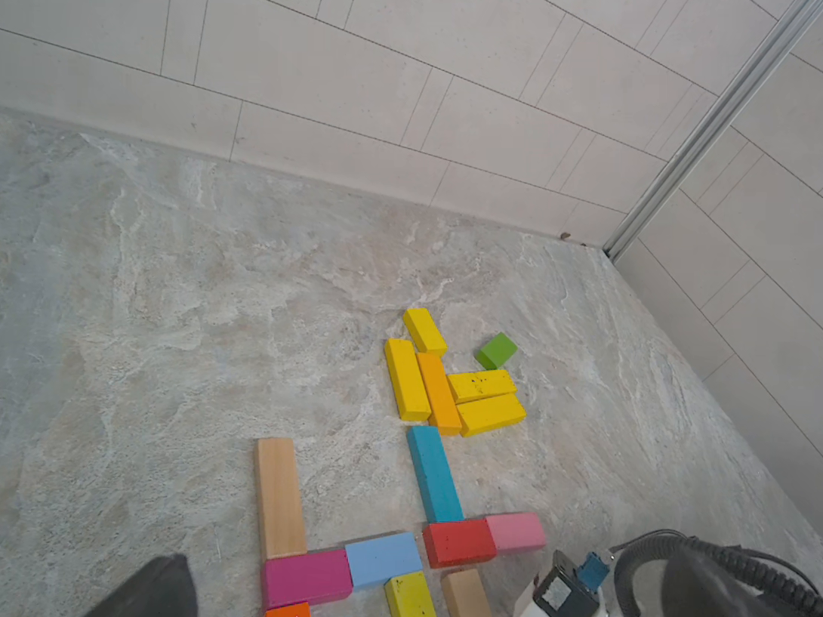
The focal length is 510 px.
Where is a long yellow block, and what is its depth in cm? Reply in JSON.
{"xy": [414, 405], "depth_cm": 49.9}
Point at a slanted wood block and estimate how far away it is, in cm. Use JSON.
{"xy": [282, 525], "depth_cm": 36.4}
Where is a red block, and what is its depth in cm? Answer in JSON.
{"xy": [459, 541], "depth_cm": 42.1}
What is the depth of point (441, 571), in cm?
40.9
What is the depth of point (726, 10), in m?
0.795
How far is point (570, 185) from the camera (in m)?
0.936
